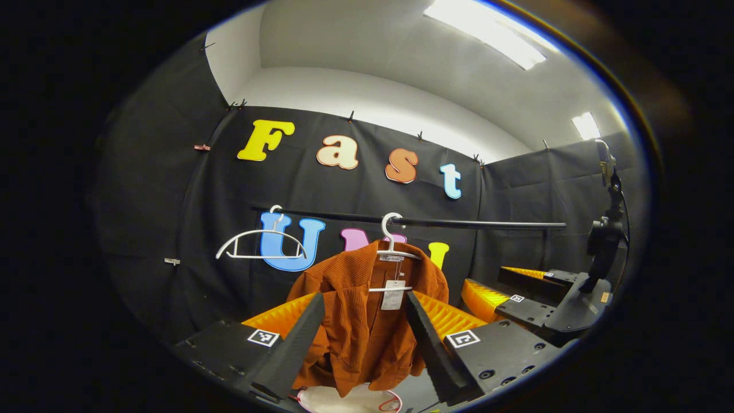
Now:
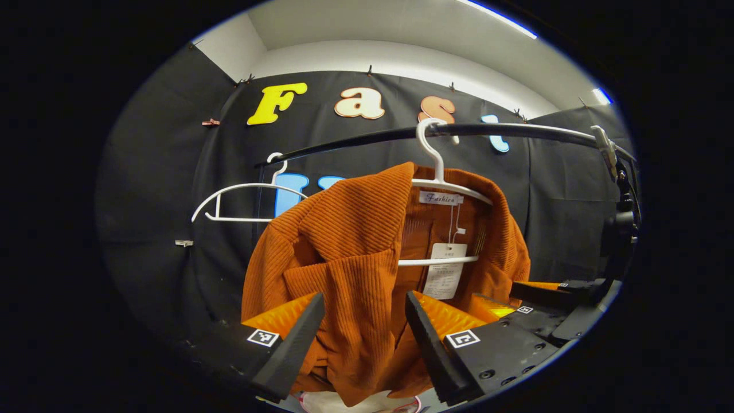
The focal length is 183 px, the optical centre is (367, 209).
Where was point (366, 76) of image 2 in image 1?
[347, 122]
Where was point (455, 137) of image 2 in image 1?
[404, 226]
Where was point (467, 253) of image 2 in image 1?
[405, 285]
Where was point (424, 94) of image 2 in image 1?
[394, 146]
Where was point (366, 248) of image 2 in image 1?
[354, 284]
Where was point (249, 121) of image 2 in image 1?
[239, 155]
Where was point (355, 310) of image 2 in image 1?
[349, 313]
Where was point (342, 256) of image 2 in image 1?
[343, 287]
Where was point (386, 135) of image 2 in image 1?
[364, 218]
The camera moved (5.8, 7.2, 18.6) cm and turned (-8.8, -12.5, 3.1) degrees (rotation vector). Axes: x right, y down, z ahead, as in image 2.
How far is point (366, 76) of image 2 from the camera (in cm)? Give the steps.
Same point in image 1: (347, 122)
Lens distortion: too large to triangulate
Depth by eye ≈ 76.9 cm
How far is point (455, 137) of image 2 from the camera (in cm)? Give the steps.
Same point in image 1: (404, 226)
Lens distortion: too large to triangulate
Depth by eye ≈ 19.1 cm
